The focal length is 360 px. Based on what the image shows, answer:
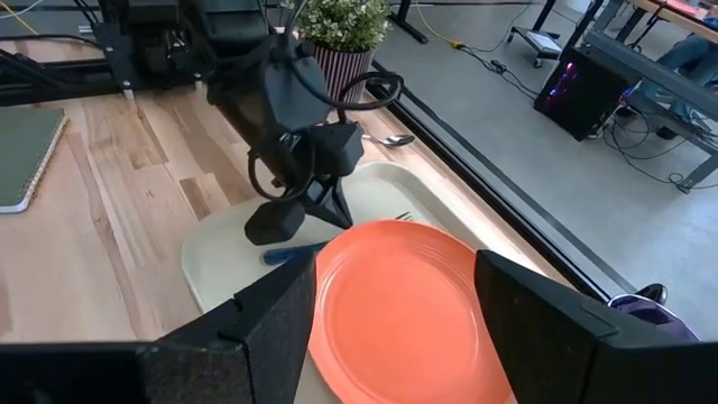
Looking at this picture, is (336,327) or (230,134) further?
(230,134)

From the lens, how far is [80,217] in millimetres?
442

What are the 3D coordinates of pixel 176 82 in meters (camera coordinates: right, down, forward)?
(-0.336, -0.215, 0.648)

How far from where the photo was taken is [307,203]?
402 millimetres

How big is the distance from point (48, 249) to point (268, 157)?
0.277m

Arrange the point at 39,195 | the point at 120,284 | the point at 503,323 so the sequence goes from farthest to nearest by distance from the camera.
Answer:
the point at 39,195, the point at 120,284, the point at 503,323

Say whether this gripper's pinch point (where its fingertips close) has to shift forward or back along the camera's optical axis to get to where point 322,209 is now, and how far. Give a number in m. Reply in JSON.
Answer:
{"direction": "forward", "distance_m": 0.304}

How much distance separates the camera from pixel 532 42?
4138mm

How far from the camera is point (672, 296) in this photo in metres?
2.021

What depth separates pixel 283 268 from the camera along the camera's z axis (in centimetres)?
9.1

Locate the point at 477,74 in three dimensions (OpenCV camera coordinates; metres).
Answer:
(1.106, -1.250, 3.549)

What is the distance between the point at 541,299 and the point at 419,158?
0.610 meters

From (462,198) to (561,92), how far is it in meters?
3.045

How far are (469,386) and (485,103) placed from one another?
10.230 ft

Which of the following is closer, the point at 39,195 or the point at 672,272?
the point at 39,195

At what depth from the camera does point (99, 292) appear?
385 mm

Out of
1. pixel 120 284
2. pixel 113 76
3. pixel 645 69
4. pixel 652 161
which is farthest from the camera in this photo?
pixel 652 161

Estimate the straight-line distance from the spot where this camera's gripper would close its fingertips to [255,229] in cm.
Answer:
29.7

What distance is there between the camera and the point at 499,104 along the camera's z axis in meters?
3.212

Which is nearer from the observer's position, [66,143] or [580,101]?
[66,143]

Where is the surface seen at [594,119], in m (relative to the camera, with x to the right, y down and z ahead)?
(1.868, -0.674, 2.937)

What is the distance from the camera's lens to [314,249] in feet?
1.578

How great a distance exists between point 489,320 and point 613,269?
96.39 inches

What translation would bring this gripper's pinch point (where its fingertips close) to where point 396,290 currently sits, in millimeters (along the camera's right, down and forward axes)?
(31, 93, 354)

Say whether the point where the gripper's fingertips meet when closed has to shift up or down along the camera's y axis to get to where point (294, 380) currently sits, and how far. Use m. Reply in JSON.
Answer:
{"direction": "down", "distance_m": 0.023}

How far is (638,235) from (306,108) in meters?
2.743

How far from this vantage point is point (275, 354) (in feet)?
0.231
